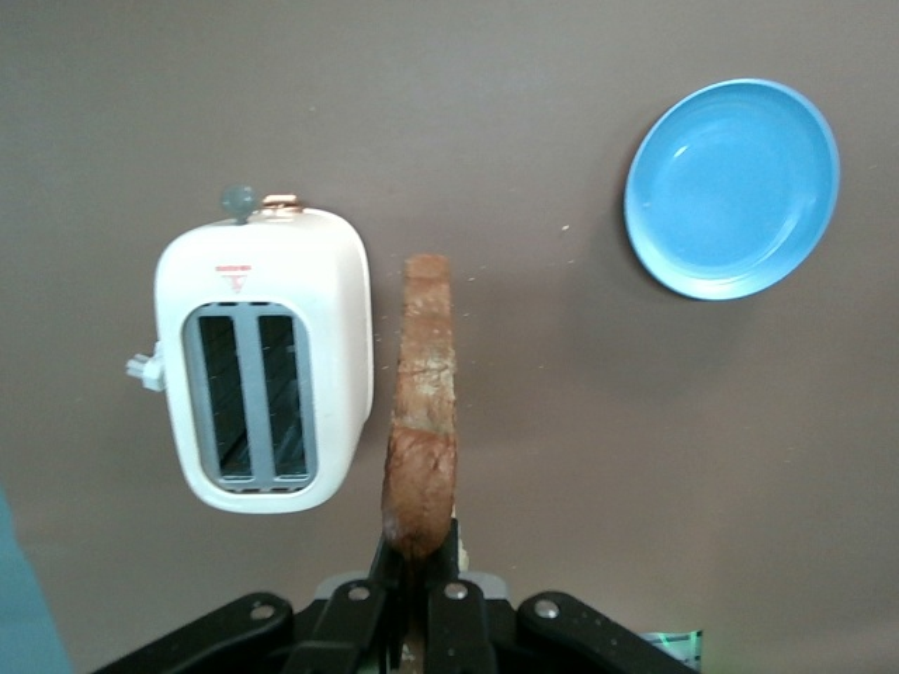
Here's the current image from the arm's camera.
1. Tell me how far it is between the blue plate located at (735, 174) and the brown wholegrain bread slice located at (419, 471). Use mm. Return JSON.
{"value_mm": 506}
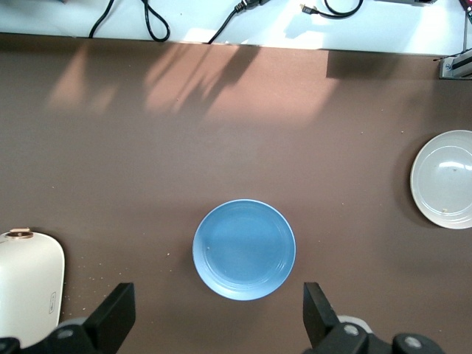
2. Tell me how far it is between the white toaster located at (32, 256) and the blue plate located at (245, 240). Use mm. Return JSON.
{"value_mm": 367}
